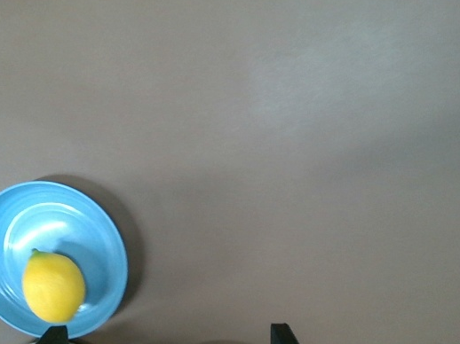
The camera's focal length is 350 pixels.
Which side should I shove the lemon from, right or left, so it slides out of the frame across the closer side edge?
right
A hand reaching in from which edge of the photo is more likely to knock the lemon, right or left?
left
